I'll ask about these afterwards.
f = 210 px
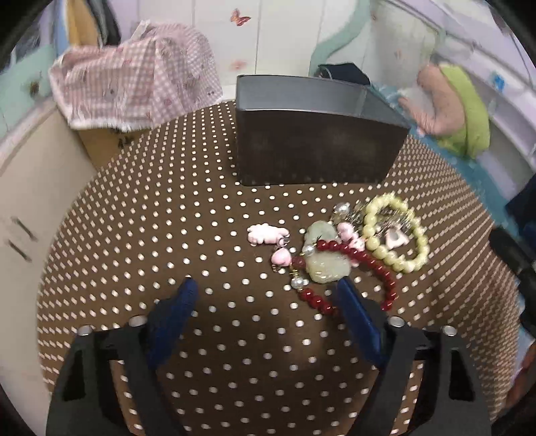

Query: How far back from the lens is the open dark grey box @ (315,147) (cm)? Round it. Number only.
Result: 14
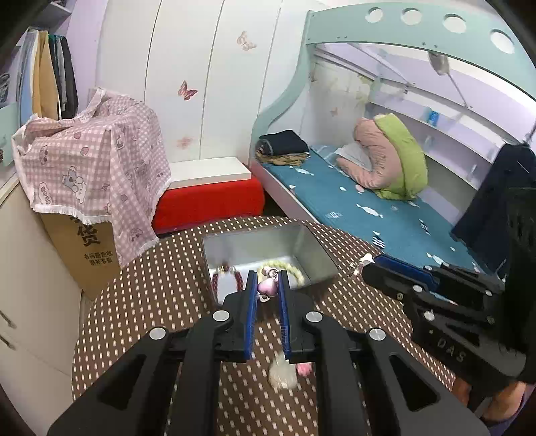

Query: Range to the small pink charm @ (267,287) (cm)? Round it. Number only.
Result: 12
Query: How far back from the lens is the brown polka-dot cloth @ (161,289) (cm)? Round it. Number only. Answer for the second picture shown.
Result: 24
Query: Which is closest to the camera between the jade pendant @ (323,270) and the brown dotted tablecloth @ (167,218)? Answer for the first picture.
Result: jade pendant
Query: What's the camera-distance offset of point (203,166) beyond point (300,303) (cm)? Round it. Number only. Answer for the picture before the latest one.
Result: 6
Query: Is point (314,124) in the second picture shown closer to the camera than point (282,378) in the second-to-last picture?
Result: No
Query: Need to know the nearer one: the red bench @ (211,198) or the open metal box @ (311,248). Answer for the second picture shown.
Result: open metal box
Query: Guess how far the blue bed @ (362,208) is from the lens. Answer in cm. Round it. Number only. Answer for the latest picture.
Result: 111
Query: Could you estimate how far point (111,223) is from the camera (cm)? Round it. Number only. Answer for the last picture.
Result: 62
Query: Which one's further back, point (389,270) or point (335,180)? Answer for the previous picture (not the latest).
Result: point (335,180)
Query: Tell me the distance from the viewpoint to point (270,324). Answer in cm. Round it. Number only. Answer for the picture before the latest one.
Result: 11
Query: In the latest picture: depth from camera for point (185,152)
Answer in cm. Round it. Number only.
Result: 131
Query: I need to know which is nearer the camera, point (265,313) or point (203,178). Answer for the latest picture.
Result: point (265,313)
